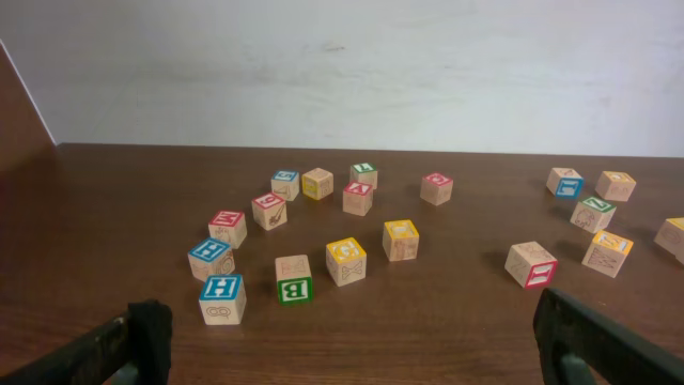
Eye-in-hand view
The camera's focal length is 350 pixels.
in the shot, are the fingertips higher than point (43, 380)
yes

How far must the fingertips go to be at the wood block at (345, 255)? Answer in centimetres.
24

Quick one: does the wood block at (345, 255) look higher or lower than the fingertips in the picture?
higher

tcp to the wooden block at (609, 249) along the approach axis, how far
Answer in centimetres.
21

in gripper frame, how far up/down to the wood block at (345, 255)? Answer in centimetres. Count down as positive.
13

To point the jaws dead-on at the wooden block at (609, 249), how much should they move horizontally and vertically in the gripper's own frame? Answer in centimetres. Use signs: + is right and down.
27, 13

